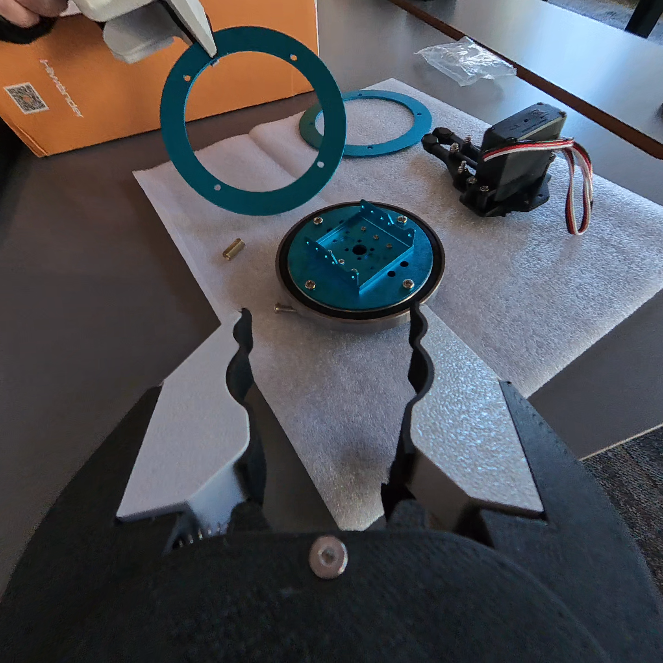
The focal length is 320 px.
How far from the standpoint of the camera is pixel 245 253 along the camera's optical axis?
211 mm

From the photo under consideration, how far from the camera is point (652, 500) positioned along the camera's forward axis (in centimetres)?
70.2

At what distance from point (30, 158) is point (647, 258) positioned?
1.634 ft

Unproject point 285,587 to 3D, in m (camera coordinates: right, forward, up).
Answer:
(-0.007, 0.046, -0.038)

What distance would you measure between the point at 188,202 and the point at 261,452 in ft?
0.653

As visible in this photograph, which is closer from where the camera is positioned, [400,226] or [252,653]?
[252,653]

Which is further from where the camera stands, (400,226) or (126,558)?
(400,226)

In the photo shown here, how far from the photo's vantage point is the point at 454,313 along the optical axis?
0.174 m

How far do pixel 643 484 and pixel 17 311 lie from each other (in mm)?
1115

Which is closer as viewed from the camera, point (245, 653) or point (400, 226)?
point (245, 653)

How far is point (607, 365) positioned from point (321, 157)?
8.04 inches

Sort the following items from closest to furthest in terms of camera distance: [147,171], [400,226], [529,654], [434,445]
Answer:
[529,654]
[434,445]
[400,226]
[147,171]

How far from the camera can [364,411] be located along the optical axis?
0.147 metres

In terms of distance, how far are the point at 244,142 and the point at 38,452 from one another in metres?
0.270

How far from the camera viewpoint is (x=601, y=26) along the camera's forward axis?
38.9 centimetres

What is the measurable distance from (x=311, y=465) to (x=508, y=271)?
0.510ft

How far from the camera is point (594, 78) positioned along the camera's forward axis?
1.043ft

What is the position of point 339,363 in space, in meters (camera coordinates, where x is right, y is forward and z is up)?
(0.005, 0.162, -0.017)

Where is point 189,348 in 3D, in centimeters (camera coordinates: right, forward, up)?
(-7.8, 17.5, -1.0)

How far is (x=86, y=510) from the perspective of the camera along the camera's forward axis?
6.0 centimetres

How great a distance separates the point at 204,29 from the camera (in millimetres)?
198

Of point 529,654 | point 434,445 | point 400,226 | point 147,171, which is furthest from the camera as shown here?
point 147,171

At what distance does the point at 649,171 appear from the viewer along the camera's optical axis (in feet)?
0.767
